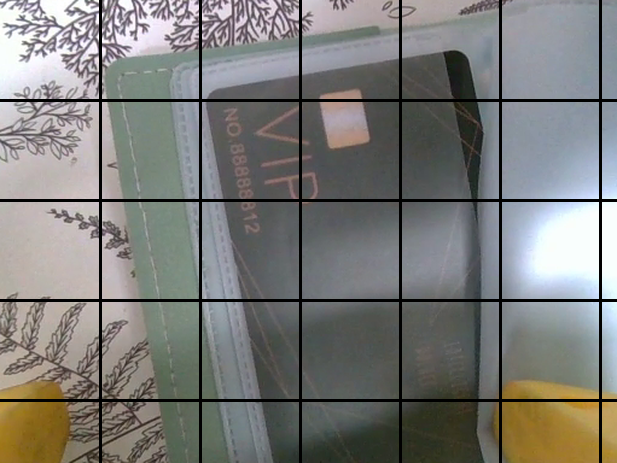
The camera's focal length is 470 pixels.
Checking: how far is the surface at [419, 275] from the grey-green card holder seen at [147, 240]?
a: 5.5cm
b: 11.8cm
a
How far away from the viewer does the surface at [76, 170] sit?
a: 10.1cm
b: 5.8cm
a
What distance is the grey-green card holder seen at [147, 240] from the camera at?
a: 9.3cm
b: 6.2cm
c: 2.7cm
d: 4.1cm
a
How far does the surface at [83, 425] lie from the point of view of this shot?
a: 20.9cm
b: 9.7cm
b
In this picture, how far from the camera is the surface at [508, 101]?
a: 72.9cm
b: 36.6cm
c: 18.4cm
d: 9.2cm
d
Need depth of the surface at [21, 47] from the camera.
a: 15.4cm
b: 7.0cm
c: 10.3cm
c
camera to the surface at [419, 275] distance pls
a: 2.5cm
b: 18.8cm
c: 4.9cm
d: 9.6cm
d
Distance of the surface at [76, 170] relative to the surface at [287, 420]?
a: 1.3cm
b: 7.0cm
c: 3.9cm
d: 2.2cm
b
